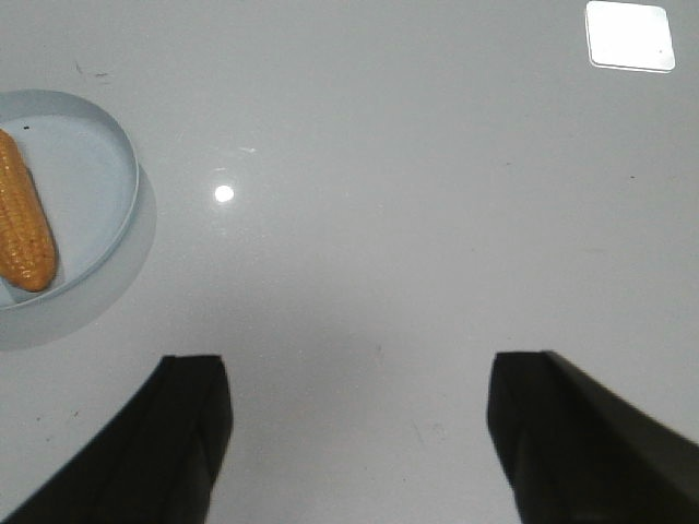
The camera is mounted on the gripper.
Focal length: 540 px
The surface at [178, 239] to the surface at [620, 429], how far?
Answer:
That's roughly 36cm.
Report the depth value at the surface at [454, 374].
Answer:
Looks like 37cm.
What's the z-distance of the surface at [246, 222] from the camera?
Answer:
41cm.
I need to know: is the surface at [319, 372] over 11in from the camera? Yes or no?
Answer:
Yes
